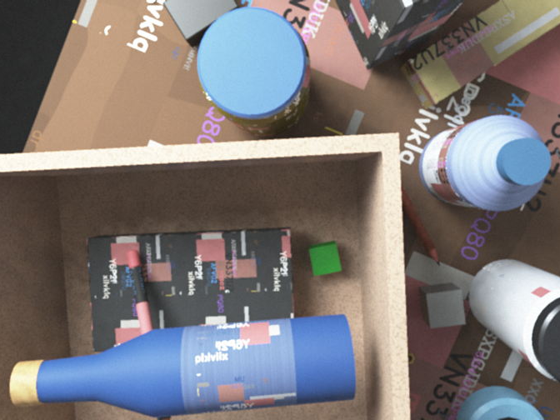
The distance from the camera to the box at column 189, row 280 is 451 mm.
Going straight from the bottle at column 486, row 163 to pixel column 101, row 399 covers 306 mm.
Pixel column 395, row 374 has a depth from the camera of 332 mm.
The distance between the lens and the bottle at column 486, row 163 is 359 mm.
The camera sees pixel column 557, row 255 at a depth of 491 mm.
